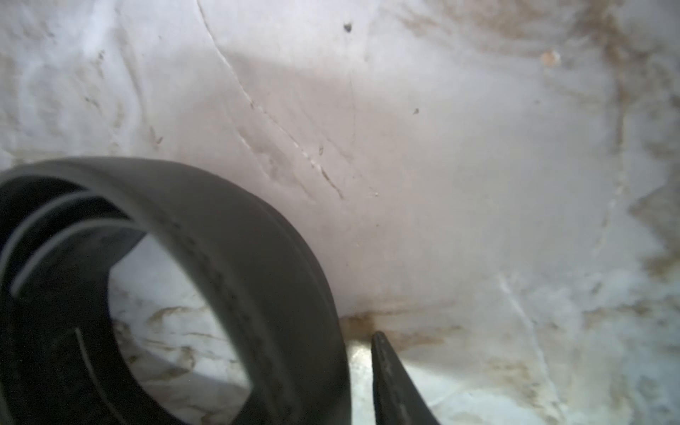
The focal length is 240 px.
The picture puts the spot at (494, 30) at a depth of 7.5 cm.
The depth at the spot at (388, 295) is 9.3 cm.
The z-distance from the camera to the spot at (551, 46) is 7.3 cm.
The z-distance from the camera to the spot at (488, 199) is 8.3 cm.
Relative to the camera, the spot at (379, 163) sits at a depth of 8.6 cm.
